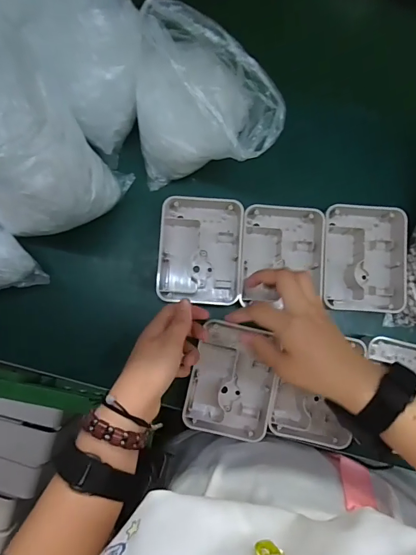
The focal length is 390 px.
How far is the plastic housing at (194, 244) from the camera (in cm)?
48.4
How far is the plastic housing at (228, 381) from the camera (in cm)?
47.3
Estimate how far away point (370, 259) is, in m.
0.465
